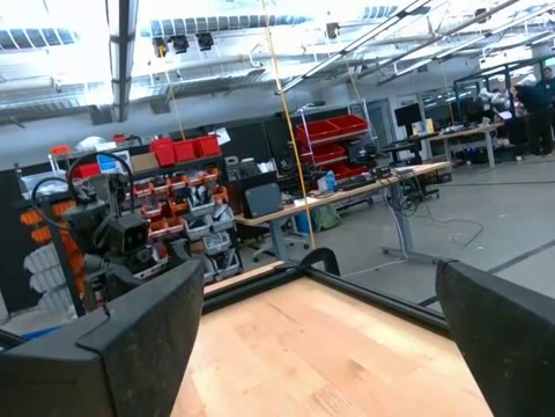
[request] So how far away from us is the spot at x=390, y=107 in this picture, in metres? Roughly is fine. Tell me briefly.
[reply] The distance between the lens and the spot at x=390, y=107 is 5.48 metres.
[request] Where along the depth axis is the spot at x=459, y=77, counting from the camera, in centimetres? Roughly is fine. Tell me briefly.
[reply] The range from the camera to the spot at x=459, y=77 is 553 centimetres.
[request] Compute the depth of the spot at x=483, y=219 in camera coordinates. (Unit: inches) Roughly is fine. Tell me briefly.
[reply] The camera is separated from the spot at x=483, y=219 by 151 inches.
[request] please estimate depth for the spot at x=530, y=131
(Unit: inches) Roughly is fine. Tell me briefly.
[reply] The depth of the spot at x=530, y=131 is 207 inches.
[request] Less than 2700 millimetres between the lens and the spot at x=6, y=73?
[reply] no
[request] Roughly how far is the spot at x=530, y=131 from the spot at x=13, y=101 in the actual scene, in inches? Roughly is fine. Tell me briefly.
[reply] The Euclidean distance from the spot at x=530, y=131 to the spot at x=13, y=101 measures 264 inches.
